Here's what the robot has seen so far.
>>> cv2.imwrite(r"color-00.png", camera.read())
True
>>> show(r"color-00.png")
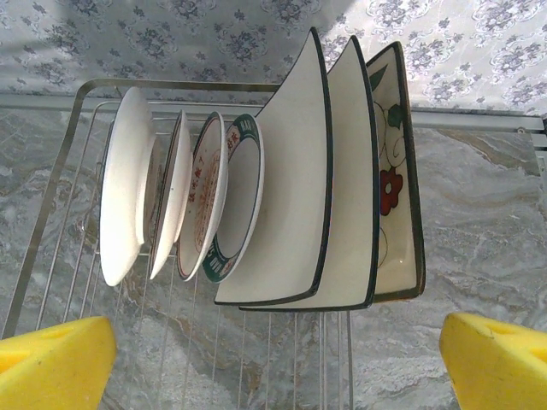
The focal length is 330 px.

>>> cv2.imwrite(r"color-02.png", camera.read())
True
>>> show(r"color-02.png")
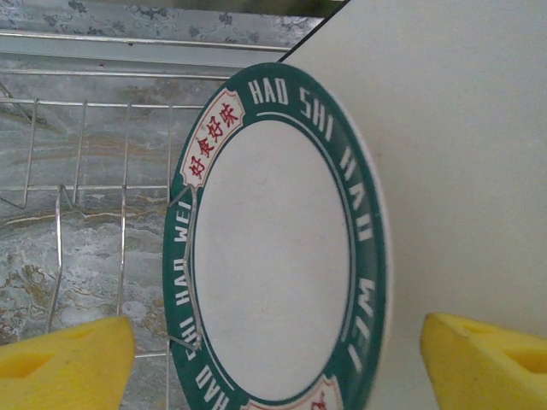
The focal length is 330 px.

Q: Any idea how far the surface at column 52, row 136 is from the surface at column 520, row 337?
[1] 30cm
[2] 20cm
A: 1
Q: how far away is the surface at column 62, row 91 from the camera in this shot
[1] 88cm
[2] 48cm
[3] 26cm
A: 3
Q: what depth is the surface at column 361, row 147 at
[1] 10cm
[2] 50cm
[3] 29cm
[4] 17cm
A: 1
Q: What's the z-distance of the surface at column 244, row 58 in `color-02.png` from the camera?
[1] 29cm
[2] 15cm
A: 1
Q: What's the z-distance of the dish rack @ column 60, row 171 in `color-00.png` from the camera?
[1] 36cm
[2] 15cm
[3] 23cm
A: 1
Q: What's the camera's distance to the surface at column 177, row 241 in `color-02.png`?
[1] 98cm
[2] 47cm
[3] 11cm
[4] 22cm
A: 4
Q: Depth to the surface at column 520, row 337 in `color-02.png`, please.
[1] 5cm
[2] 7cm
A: 2
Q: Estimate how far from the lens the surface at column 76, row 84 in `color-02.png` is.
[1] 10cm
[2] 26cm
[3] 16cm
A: 2
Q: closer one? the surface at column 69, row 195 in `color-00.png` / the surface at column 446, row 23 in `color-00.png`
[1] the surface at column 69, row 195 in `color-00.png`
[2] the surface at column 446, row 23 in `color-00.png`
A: 2
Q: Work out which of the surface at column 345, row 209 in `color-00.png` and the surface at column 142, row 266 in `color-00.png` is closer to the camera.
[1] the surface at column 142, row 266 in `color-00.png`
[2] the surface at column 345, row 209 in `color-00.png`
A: 2
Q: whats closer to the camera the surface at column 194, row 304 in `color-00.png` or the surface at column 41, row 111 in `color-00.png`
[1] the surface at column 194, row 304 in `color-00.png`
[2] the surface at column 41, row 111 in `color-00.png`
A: 1
